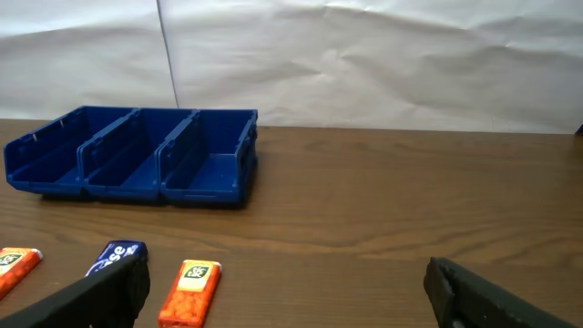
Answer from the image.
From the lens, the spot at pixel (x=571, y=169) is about 480 millimeters away.
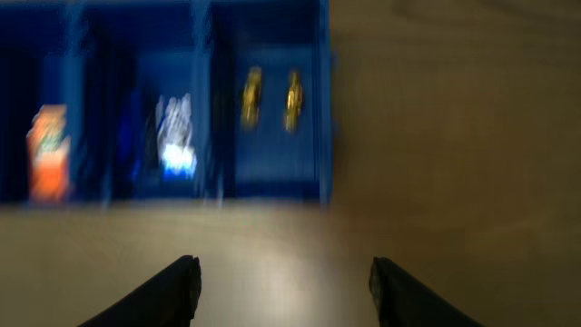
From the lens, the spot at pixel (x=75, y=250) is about 294 millimeters away.
